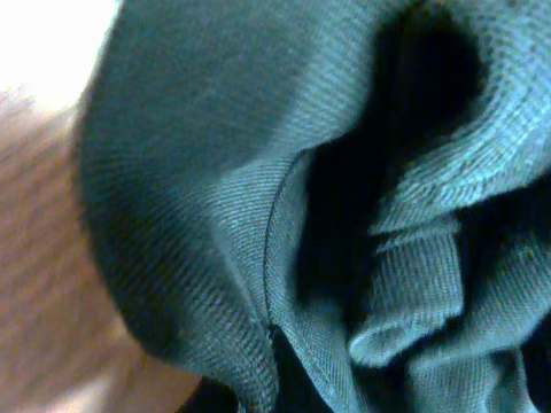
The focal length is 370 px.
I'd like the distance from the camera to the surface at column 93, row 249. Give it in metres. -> about 0.082 metres
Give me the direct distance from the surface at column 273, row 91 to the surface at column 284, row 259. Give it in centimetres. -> about 4.6 centimetres
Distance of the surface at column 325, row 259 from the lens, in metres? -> about 0.114 metres
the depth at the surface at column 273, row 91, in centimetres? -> about 9.3 centimetres
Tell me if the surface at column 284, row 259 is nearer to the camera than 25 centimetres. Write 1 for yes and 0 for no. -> 1
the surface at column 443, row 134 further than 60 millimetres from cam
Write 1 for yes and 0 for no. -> 1
